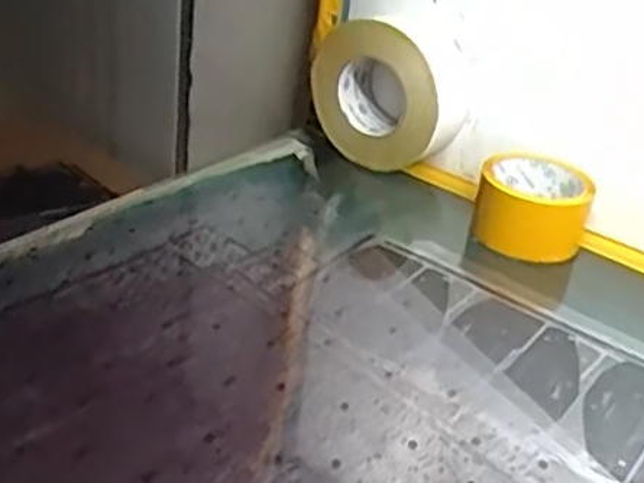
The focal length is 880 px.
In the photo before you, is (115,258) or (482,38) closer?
(115,258)

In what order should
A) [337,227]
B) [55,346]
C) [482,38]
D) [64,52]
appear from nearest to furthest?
[55,346]
[482,38]
[337,227]
[64,52]

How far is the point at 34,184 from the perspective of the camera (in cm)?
123.8

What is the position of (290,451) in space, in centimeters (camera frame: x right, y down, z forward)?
(-1.8, 12.1, 50.7)

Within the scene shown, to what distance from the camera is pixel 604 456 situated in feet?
1.774

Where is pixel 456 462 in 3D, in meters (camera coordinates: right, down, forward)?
(0.079, 0.130, 0.520)

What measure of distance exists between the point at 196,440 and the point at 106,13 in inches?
40.68

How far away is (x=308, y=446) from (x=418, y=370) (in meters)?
0.111

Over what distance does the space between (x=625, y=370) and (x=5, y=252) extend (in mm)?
463

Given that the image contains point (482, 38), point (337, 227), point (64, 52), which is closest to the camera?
point (482, 38)

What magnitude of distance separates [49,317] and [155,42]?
0.946m

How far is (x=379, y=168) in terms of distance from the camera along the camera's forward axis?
0.851m

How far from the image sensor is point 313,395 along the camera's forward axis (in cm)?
55.5

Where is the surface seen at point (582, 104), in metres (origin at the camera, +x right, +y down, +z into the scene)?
(0.252, -0.132, 0.861)

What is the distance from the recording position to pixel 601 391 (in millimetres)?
600

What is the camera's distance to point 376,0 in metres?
0.852

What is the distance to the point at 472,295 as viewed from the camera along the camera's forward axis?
0.679 meters

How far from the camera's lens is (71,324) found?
59.4cm

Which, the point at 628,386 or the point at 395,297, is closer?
the point at 628,386

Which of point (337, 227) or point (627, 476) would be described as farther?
point (337, 227)

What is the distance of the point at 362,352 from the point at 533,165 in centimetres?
29.4

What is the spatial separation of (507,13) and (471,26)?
0.130ft

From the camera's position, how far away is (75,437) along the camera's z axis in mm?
502
